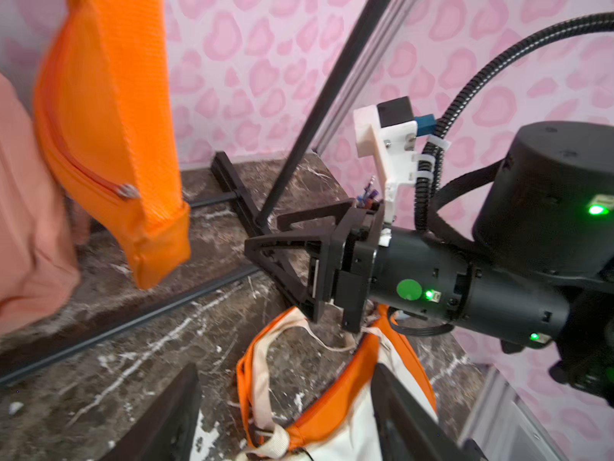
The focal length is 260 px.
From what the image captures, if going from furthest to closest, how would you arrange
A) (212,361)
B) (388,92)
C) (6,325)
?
(388,92), (212,361), (6,325)

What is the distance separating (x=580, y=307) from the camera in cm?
15.3

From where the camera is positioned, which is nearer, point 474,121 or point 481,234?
point 481,234

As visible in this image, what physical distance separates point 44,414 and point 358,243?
0.393 metres

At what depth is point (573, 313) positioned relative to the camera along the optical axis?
15.6cm

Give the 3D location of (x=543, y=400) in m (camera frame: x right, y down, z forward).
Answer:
(0.523, 0.354, 0.623)

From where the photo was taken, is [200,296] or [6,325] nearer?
[6,325]

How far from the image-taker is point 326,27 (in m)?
0.536

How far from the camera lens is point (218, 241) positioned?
49.0cm

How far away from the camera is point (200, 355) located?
37.5cm

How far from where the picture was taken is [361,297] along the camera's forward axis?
0.166 metres

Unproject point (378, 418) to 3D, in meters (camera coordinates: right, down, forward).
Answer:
(0.025, 0.061, 0.092)

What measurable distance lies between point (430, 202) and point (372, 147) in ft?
0.197

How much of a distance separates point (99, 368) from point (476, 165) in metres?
0.768

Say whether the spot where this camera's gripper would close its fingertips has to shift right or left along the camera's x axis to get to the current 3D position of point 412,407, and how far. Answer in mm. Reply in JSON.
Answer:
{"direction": "right", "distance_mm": 37}

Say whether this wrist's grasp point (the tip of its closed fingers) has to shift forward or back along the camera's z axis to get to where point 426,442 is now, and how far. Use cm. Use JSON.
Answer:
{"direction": "back", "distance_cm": 3.1}

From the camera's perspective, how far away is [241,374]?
1.237 feet

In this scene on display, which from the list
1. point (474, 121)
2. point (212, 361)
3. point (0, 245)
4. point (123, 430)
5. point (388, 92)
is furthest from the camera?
point (388, 92)

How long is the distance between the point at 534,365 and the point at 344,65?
0.721 meters

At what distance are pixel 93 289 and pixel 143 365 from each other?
12.9 cm

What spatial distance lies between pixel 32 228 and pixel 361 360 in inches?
19.11

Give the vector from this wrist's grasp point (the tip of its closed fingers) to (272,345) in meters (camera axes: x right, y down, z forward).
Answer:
(-0.053, 0.133, 0.341)

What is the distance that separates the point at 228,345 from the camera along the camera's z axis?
15.79 inches

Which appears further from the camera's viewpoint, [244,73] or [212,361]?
[244,73]

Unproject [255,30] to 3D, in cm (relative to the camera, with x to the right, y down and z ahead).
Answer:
(-9.4, -33.2, 45.1)

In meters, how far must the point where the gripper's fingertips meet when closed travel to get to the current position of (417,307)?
0.116

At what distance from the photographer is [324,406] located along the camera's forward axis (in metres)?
0.413
